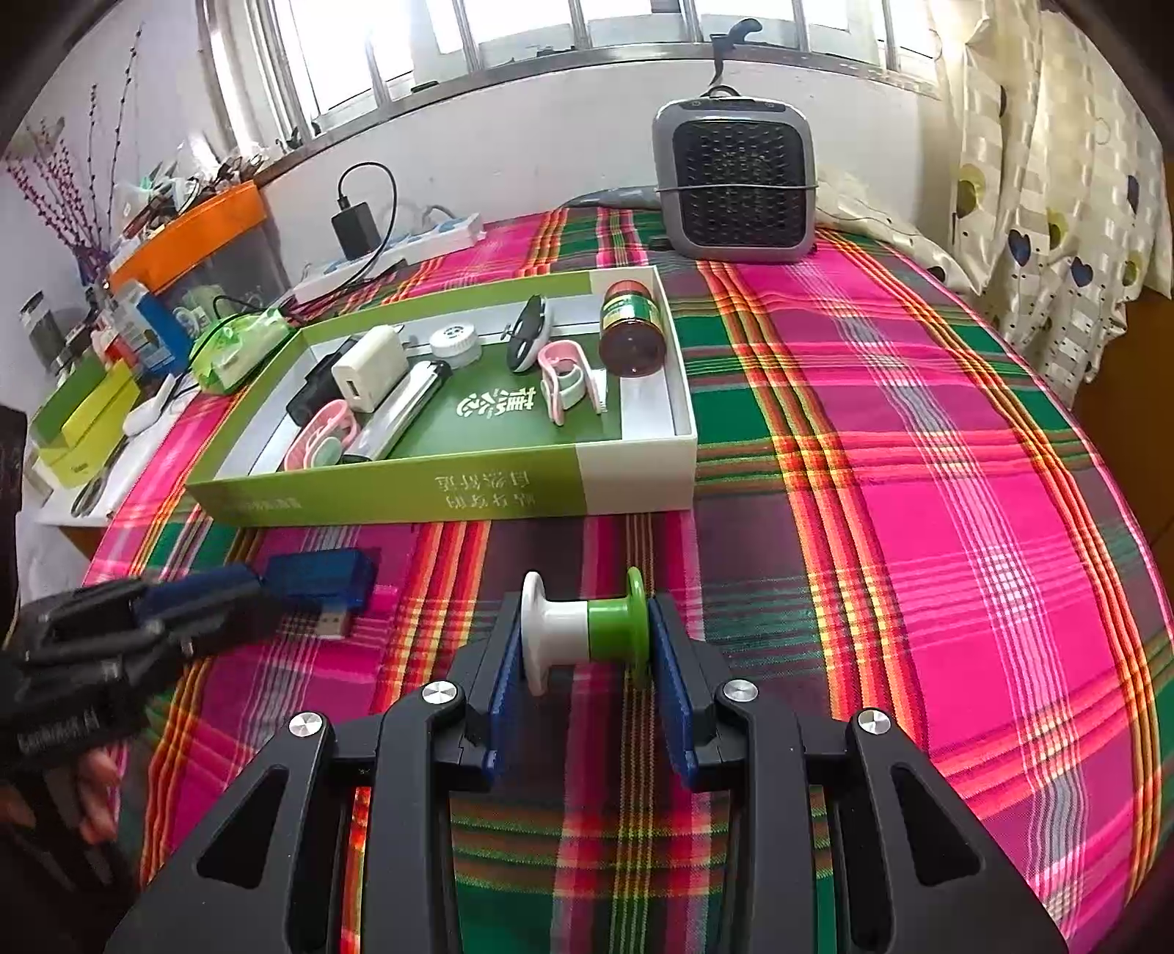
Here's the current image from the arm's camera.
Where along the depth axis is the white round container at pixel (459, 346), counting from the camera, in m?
Approx. 0.23 m.
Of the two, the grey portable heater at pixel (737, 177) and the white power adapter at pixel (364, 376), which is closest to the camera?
The white power adapter.
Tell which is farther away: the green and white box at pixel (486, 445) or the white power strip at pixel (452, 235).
The white power strip.
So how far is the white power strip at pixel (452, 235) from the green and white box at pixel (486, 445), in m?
Approx. 0.37 m.
